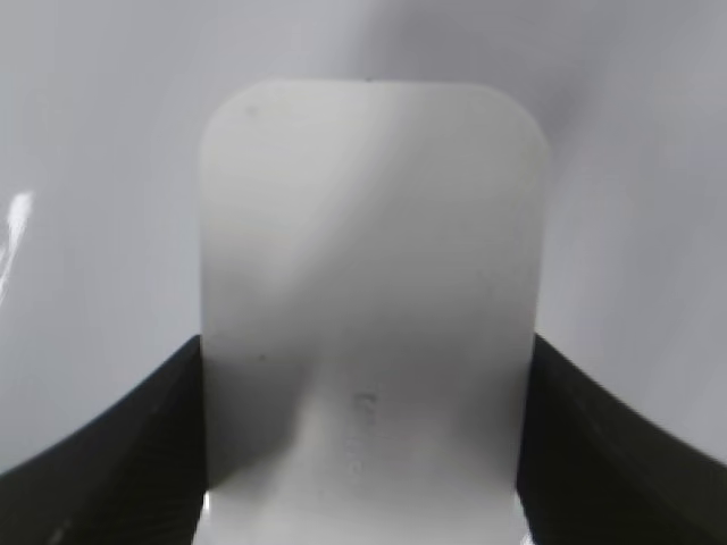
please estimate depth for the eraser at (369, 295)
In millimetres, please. about 99 millimetres
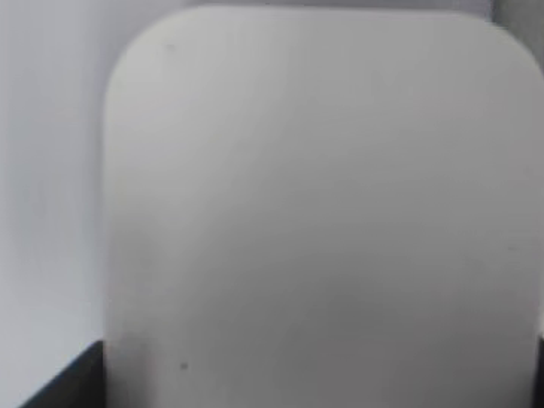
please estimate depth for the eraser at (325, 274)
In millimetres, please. about 98 millimetres
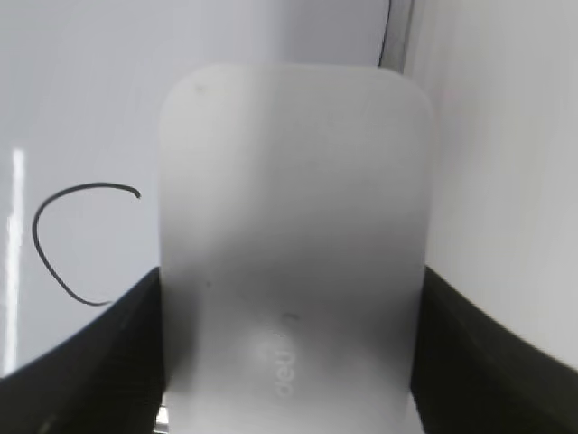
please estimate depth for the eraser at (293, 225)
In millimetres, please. about 98 millimetres
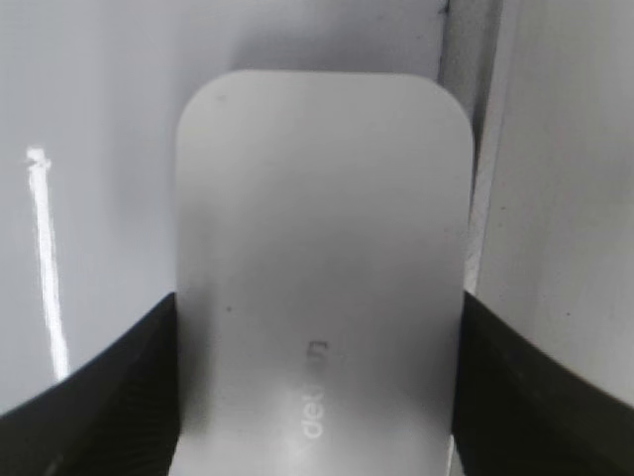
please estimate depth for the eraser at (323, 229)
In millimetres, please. about 98 millimetres
